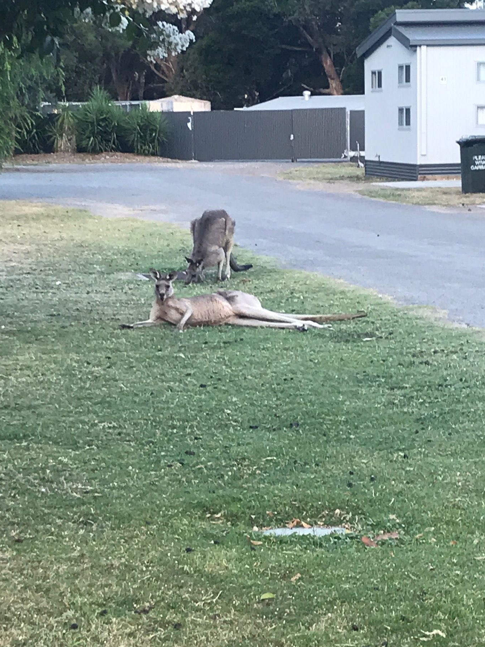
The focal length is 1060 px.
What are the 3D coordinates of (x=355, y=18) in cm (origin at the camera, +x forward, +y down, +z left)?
(5886, -1689, -628)

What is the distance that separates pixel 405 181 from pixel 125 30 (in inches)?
1072

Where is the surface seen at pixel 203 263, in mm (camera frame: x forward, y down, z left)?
(13221, -753, 492)

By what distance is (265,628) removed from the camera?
4.17 meters

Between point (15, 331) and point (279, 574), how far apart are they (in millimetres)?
6478

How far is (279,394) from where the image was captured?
7.85 meters

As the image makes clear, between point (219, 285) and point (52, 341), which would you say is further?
point (219, 285)

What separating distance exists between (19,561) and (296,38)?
60.1m

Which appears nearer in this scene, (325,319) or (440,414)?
(440,414)

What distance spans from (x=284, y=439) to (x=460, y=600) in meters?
2.50

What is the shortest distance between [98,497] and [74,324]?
5.27 m

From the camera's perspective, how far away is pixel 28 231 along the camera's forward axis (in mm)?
20292

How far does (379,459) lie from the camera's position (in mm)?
6258

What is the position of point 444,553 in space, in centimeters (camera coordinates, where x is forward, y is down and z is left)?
(485, 105, -93)

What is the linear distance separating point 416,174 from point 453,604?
94.6 feet

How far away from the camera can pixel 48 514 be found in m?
5.55

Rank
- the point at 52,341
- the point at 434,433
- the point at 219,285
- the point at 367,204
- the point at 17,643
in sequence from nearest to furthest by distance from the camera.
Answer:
1. the point at 17,643
2. the point at 434,433
3. the point at 52,341
4. the point at 219,285
5. the point at 367,204

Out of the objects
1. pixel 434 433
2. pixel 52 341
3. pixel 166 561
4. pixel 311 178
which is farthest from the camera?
pixel 311 178

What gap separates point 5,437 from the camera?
22.8ft

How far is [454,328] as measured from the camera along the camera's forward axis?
10105 mm

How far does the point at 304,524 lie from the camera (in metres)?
5.34

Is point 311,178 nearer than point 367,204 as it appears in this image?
No

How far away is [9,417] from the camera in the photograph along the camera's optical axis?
742cm
